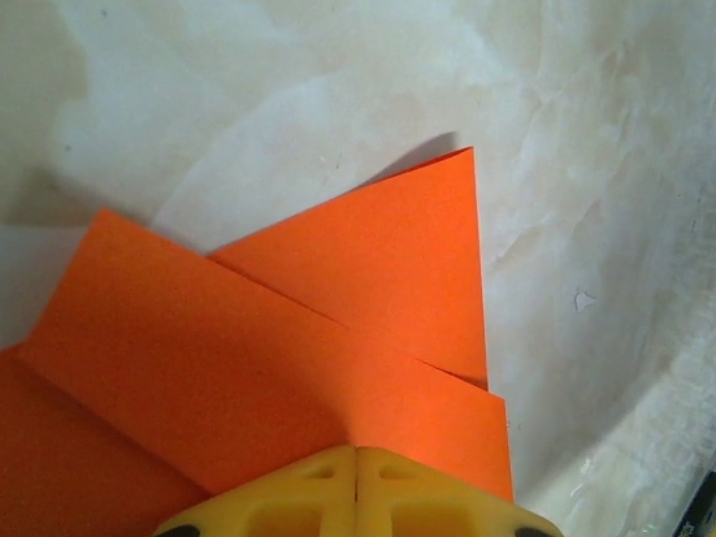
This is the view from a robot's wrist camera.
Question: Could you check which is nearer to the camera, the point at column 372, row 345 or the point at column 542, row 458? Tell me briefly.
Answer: The point at column 372, row 345 is nearer.

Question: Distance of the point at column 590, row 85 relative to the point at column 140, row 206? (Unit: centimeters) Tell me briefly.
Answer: roughly 12.1 cm

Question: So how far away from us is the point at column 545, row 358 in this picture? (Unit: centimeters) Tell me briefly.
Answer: I'd estimate 14.6 cm.

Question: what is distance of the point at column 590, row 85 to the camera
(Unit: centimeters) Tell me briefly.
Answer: About 13.5 cm from the camera.

